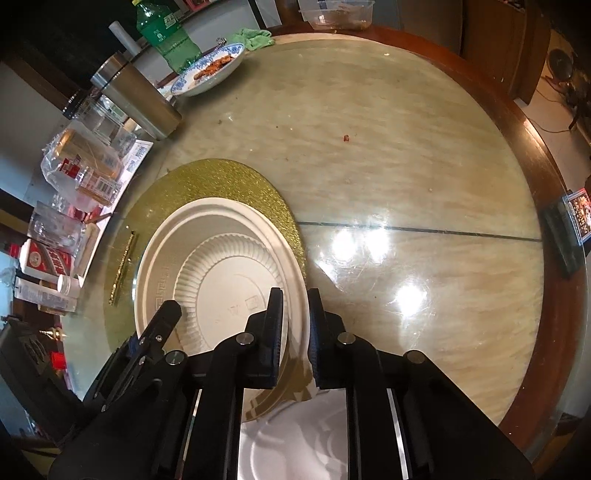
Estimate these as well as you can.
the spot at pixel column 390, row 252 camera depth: 7.4in
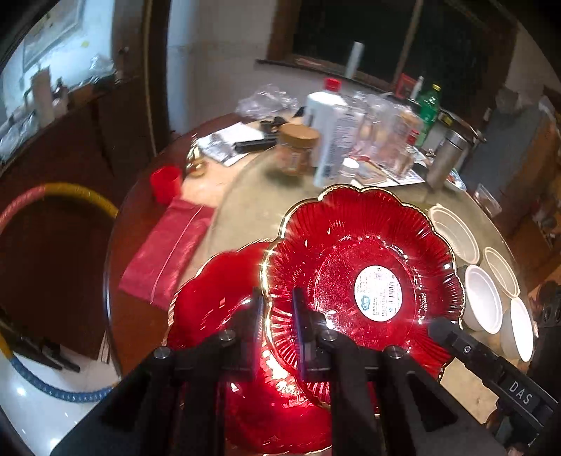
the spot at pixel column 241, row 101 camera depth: 22.0in
